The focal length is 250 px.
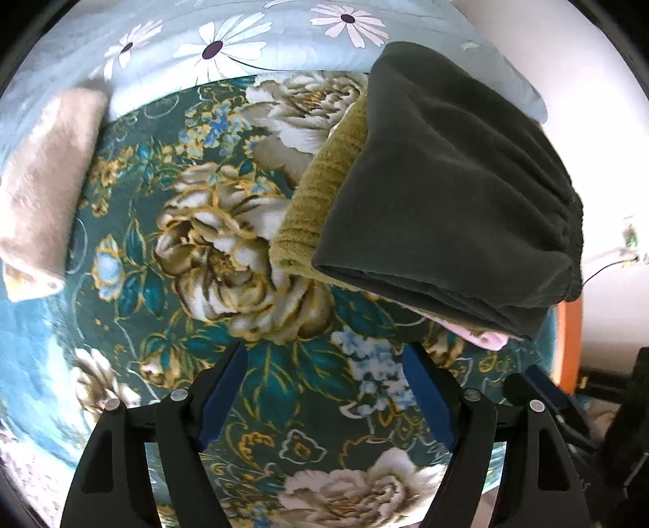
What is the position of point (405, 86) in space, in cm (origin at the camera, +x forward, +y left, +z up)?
(12.9, -5.7, 13.3)

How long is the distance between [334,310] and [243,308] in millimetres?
99

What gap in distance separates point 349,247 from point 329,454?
0.871ft

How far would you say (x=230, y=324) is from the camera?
25.6 centimetres

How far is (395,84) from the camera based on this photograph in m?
0.129

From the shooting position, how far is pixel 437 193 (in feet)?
0.358

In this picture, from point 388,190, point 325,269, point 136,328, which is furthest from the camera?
point 136,328

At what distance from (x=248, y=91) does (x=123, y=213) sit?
247mm

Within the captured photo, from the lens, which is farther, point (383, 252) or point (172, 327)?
point (172, 327)

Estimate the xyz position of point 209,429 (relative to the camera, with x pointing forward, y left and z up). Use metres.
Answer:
(0.063, 0.037, -0.049)

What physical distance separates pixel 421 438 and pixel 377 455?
0.207 feet

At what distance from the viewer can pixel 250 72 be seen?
10.34 inches

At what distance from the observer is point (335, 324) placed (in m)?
0.269

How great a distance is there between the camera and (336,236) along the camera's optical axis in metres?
0.128

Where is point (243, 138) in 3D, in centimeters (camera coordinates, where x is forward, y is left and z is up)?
(27.4, 10.2, 17.8)

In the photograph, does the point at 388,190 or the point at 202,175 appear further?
the point at 202,175

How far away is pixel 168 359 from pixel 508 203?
350 mm

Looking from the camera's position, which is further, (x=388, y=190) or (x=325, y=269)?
(x=325, y=269)

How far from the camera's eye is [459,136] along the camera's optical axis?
0.126 metres

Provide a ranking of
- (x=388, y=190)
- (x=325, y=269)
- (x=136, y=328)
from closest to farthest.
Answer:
1. (x=388, y=190)
2. (x=325, y=269)
3. (x=136, y=328)

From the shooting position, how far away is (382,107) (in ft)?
0.405

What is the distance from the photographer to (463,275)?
10.9 cm

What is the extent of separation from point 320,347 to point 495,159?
0.791ft
